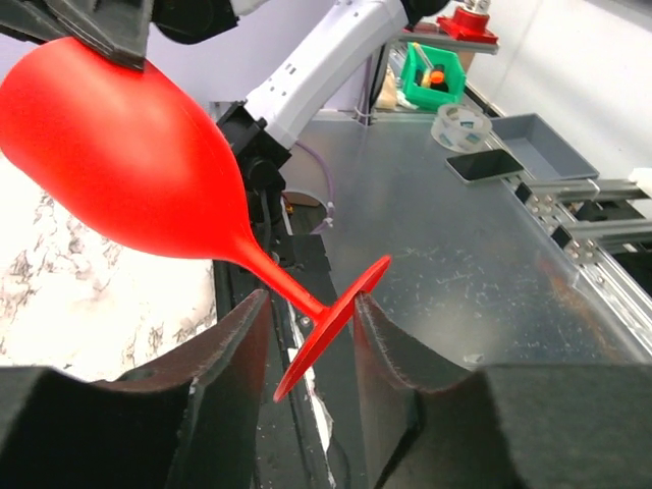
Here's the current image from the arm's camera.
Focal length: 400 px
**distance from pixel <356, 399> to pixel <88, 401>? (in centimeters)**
38.7 cm.

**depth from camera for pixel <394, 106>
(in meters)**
0.858 m.

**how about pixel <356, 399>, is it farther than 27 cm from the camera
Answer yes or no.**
Yes.

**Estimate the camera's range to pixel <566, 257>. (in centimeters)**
62.1 cm.

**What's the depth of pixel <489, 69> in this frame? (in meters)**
3.046 m.

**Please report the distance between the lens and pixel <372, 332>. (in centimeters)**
10.1 cm.

